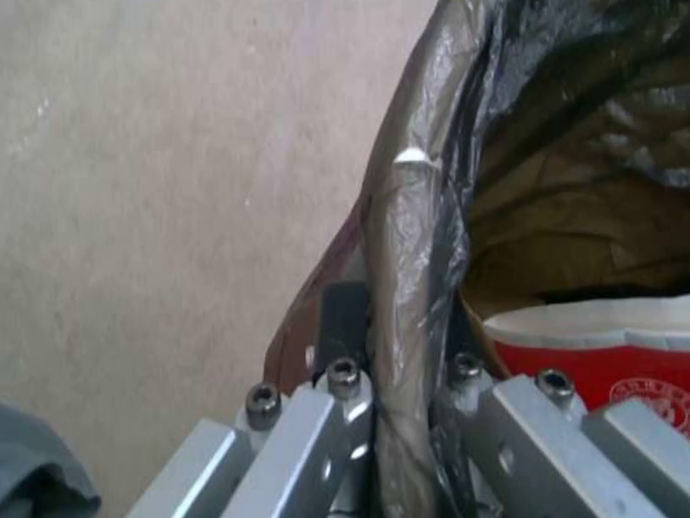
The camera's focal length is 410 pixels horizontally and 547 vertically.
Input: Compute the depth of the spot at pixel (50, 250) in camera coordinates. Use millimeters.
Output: 562 millimetres
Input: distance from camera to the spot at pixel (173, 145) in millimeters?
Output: 672 millimetres
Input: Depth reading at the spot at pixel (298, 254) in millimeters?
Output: 605 millimetres
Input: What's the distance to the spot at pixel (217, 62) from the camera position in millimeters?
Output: 781 millimetres
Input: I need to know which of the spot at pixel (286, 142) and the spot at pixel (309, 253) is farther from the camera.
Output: the spot at pixel (286, 142)
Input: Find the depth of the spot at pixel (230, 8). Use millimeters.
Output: 867 millimetres
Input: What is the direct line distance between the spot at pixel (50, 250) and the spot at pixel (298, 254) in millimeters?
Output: 340 millimetres
